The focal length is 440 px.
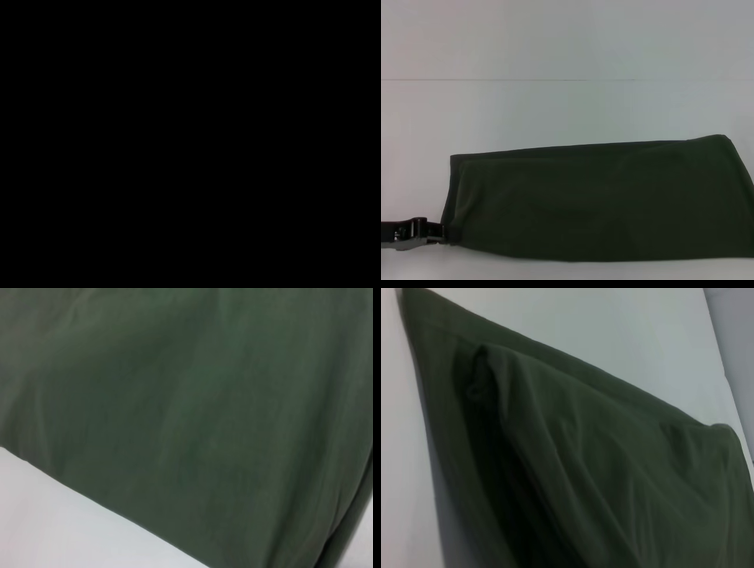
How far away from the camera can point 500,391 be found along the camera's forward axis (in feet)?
0.758

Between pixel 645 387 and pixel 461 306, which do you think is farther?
pixel 645 387

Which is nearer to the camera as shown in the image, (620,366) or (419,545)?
(419,545)

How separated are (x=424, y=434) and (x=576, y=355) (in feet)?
0.608

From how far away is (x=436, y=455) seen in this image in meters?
0.202

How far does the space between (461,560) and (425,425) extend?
0.065 metres

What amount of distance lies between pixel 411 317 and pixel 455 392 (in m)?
0.041

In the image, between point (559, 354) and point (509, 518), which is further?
point (559, 354)

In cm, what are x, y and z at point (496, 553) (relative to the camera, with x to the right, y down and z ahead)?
(-3.5, 6.2, 21.2)

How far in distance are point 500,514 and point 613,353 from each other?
254 mm

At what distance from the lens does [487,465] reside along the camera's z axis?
224 millimetres

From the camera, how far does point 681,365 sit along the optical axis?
2.120 feet

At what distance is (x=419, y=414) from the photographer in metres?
0.203

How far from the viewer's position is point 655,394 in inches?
19.76

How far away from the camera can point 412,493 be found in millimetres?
189

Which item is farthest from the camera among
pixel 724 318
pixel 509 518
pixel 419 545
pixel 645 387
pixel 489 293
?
pixel 724 318

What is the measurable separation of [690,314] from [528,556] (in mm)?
689

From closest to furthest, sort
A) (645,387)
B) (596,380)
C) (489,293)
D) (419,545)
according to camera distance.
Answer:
(419,545) → (489,293) → (596,380) → (645,387)

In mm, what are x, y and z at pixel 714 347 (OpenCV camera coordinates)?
(301, -166, 930)

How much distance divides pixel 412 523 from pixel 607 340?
294 millimetres

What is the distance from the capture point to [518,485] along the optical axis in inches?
9.18

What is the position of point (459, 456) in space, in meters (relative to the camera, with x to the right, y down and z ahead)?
(-0.052, 0.014, 0.209)

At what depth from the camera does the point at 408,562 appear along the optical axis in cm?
17.9
